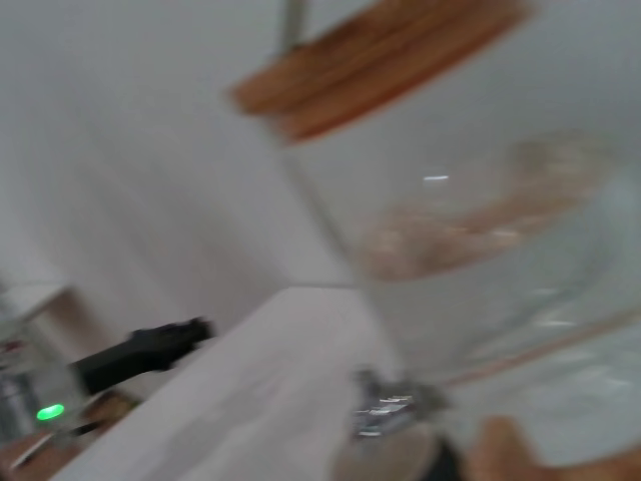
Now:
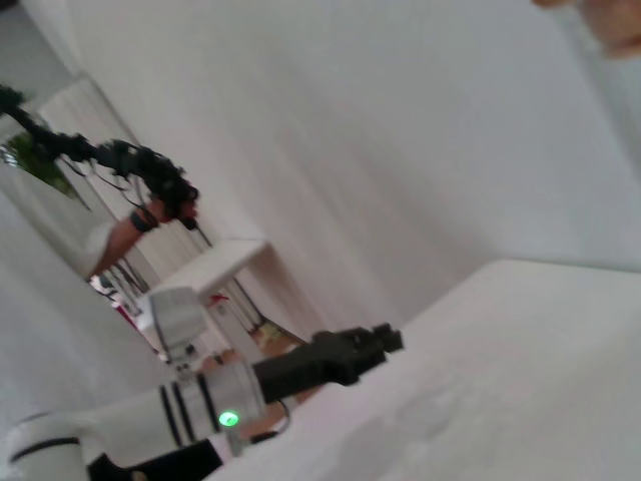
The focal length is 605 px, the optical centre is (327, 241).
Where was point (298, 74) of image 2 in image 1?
[101, 118]
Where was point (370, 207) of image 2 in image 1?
[175, 244]
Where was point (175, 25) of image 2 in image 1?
out of view
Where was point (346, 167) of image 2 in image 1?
[150, 206]
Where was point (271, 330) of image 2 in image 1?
hidden
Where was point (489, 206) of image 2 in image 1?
[277, 240]
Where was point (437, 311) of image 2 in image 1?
[234, 333]
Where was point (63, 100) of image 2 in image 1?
out of view
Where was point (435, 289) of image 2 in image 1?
[237, 317]
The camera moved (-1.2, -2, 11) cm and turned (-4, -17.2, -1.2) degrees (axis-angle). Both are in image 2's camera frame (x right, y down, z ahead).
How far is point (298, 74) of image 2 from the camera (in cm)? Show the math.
In image 1: (101, 118)
Lens distortion: small
Corrected for the turn = (101, 118) rotated by (4, 17.2, 1.2) degrees = (293, 79)
Shift in x = 293 − 298 = -5 px, too small to triangulate
Depth ≈ 105.2 cm
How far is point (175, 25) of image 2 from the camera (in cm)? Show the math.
In image 1: out of view, so can't triangulate
Depth ≈ 144.3 cm
